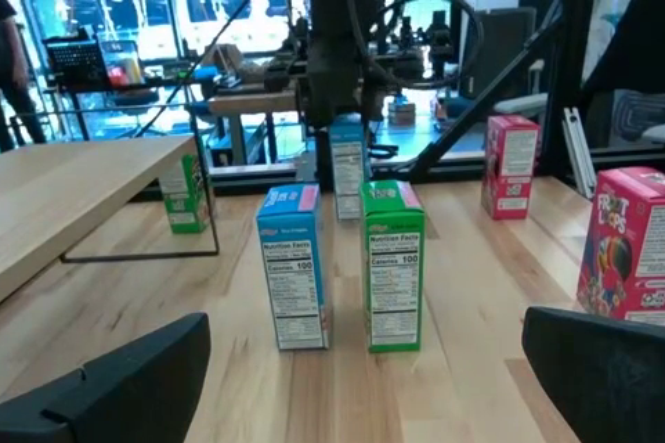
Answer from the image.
which is further from the gripper's fingertips, the red box near 649,215 or the green box near 391,206? give the object's name.
red box

Against the blue box near 289,213, is the red box near 649,215 positioned right or left in this shot?
right

Would the fingertips stop short of the blue box near 289,213 with the gripper advancing 30 centimetres? (yes/no)
no

